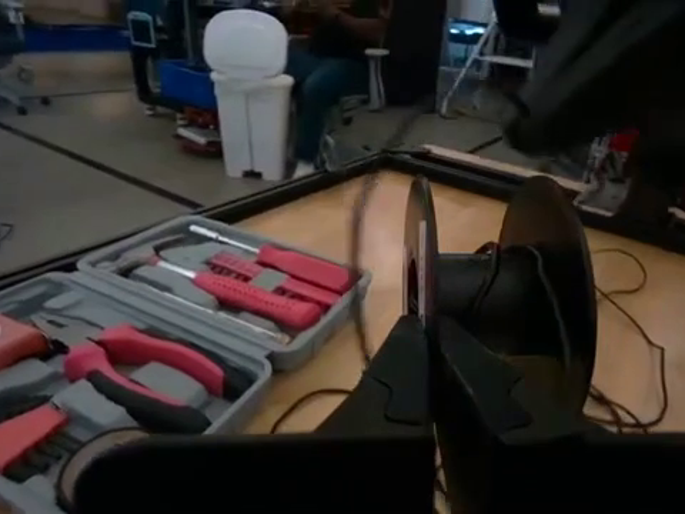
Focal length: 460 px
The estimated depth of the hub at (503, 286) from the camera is 126 millimeters.
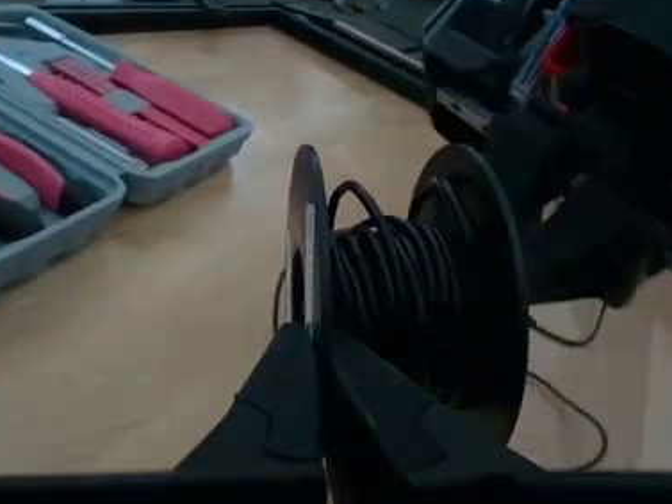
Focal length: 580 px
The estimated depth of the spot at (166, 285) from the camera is 259 millimeters.
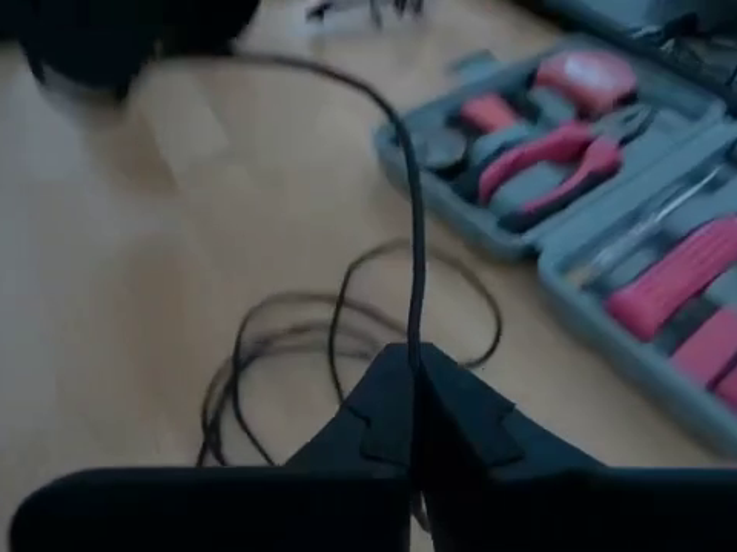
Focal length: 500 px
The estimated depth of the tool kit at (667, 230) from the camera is 262 millimeters.
